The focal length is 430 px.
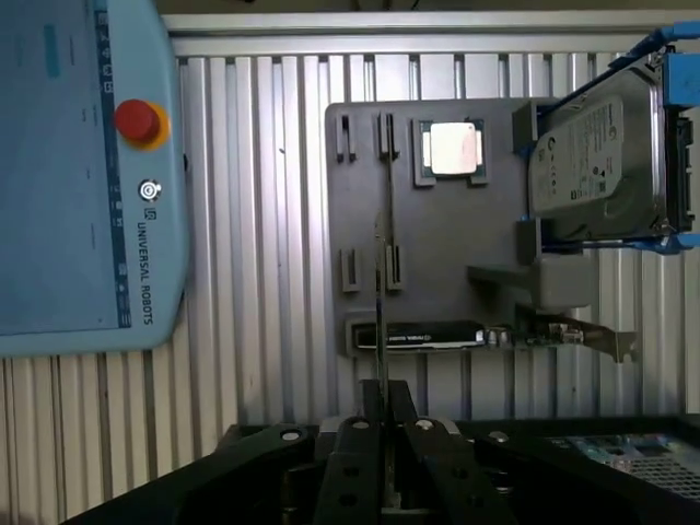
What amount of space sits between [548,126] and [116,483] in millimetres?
466

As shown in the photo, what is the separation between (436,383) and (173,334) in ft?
0.772

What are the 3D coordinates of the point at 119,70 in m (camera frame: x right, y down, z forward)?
(-0.175, -0.150, 0.324)

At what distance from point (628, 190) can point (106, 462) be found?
17.60 inches

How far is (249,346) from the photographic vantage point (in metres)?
0.374

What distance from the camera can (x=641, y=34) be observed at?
0.383 meters

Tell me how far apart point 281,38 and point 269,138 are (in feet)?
0.289

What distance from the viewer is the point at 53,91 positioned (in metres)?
0.329

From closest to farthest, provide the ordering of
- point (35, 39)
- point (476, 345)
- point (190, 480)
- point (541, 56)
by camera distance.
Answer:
point (190, 480), point (476, 345), point (35, 39), point (541, 56)

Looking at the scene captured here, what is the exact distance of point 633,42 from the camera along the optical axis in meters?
0.381

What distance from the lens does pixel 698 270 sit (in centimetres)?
38.8

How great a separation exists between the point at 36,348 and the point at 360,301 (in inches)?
10.17

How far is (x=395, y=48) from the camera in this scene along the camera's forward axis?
14.73 inches

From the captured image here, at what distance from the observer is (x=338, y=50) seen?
14.66 inches

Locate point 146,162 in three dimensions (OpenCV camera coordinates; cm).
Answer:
(-15.5, -8.0, 32.7)

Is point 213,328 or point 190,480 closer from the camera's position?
point 190,480

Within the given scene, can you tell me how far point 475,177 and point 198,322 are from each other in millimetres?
266

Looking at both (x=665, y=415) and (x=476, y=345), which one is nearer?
(x=476, y=345)

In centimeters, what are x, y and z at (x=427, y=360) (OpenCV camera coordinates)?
(6.9, 8.2, 38.1)

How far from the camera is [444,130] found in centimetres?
35.4

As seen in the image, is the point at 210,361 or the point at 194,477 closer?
the point at 194,477

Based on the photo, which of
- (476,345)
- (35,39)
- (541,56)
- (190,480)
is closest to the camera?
(190,480)

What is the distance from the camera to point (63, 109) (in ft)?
1.081
